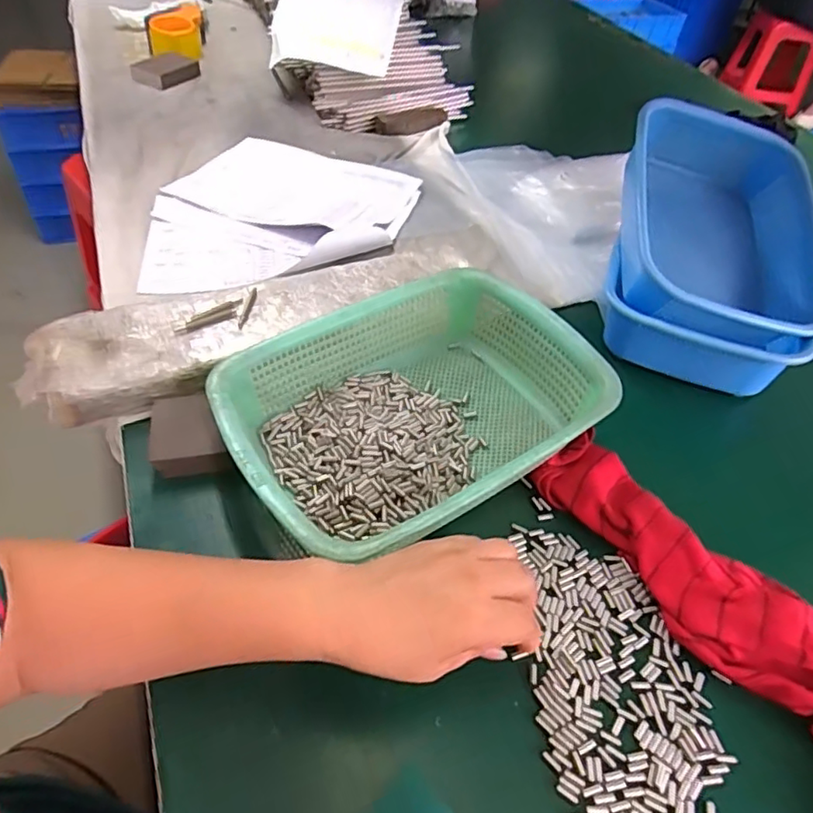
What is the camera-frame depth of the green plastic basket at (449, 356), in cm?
50.1
